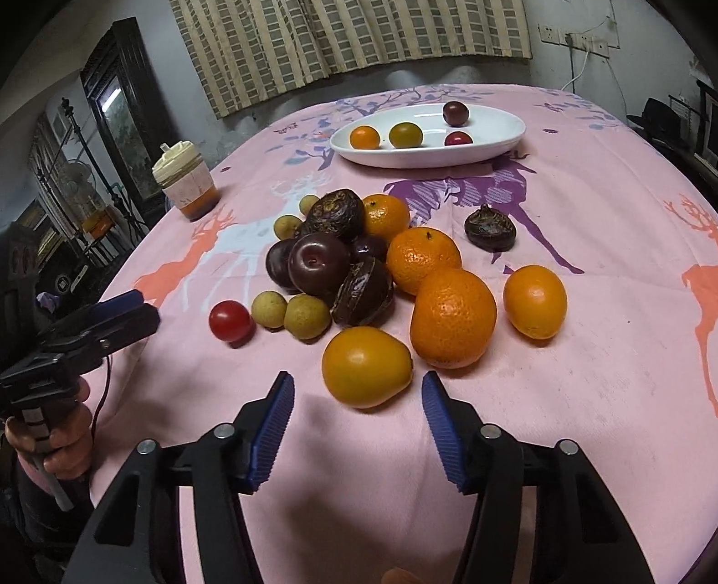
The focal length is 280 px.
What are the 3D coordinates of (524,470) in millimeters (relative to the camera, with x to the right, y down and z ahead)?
(47, 50, 58)

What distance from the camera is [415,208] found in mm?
230

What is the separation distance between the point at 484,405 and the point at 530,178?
230mm

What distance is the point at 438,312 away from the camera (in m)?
0.111

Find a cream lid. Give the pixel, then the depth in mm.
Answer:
(177, 159), 311 mm

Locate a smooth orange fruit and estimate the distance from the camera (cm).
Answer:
(366, 367), 11.3 cm

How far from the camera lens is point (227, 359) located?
0.566ft

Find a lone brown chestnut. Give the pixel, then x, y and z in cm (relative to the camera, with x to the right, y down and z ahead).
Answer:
[489, 229], at (8.6, -4.2, 16.9)

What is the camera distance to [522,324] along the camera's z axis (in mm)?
117

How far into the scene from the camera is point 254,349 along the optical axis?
172mm

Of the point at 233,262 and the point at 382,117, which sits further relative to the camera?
the point at 382,117

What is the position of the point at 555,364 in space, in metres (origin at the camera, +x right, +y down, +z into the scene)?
(0.098, 0.035, 0.111)

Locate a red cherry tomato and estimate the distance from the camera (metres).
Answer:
(230, 320), 0.168 metres

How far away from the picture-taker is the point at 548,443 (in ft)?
0.288

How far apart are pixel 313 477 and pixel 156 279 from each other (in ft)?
1.034

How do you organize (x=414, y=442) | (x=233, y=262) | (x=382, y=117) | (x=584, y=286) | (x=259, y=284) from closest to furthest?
(x=414, y=442)
(x=584, y=286)
(x=259, y=284)
(x=233, y=262)
(x=382, y=117)

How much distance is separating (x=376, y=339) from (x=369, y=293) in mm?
30

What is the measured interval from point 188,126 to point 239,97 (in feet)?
1.686

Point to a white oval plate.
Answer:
(512, 131)

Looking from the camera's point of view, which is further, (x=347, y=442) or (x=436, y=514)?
(x=347, y=442)

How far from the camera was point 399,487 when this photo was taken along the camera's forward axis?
0.096 metres

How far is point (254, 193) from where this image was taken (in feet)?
1.172
